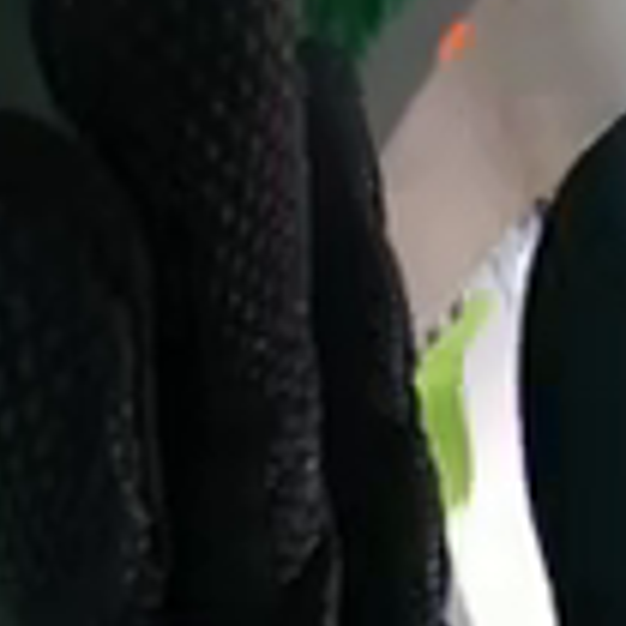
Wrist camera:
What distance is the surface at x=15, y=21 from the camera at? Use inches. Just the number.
5.5
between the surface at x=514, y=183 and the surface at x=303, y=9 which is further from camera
surface at x=514, y=183
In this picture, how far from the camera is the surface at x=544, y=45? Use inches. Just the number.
12.8
